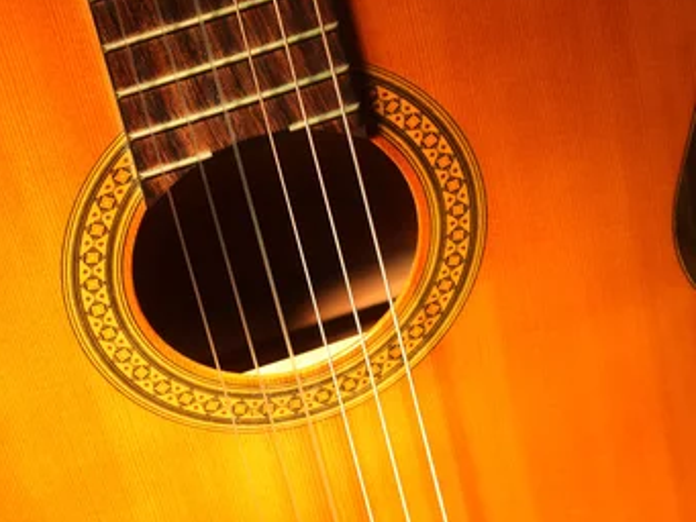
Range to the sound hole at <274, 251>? 579mm
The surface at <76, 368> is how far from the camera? 510mm
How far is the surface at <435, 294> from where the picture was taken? 521mm
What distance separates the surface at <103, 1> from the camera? 481mm
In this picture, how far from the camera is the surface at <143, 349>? 514mm
